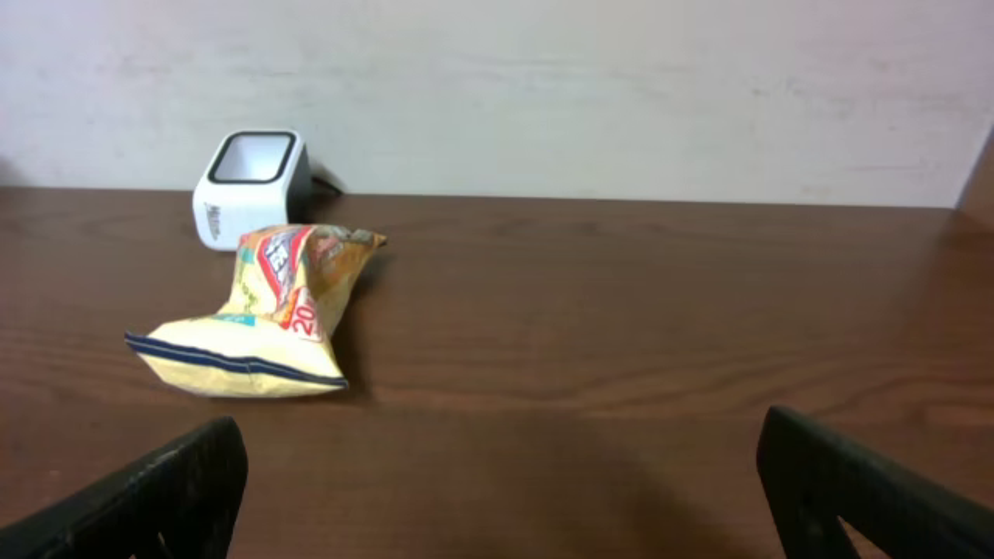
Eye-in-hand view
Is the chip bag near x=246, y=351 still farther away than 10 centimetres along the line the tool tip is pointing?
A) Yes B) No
A
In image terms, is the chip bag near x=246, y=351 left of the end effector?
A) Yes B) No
A
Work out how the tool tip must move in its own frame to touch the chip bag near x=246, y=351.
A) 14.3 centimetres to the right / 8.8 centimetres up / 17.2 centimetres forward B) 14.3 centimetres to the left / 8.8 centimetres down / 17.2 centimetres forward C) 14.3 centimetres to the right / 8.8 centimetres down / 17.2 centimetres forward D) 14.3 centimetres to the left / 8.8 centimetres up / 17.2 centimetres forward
B
